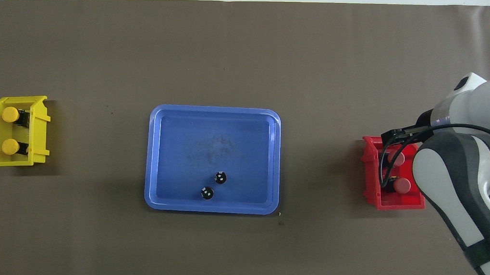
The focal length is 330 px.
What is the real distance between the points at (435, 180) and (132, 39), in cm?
76.4
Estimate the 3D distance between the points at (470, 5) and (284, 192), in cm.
71.5
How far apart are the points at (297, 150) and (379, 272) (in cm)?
36.2
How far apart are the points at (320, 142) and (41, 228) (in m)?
0.742
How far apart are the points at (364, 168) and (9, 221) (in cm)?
91.1
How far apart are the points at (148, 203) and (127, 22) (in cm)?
48.8
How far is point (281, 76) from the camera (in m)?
0.878
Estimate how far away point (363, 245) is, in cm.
82.5
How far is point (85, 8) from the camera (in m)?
0.890
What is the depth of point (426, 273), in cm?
81.6
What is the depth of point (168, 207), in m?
0.813
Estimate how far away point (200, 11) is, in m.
0.890
